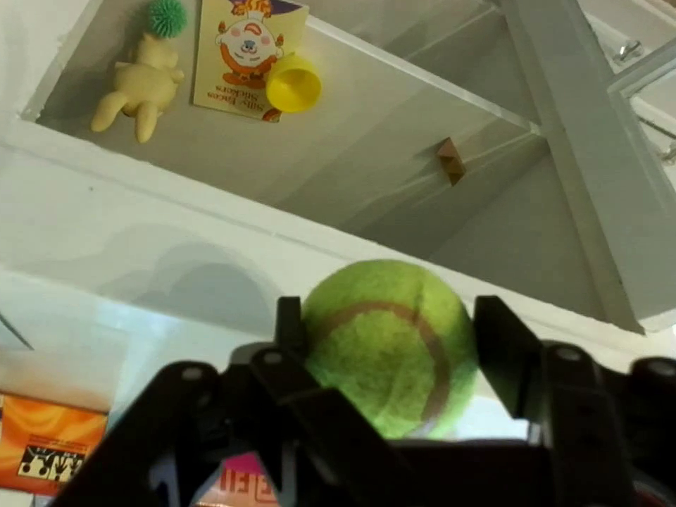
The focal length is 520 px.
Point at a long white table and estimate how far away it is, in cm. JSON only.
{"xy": [55, 218], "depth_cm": 22.7}
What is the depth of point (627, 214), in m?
0.48
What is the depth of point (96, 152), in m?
0.26
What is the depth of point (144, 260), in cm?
23.3
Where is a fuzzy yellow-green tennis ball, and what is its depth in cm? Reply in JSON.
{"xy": [389, 345], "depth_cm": 14.5}
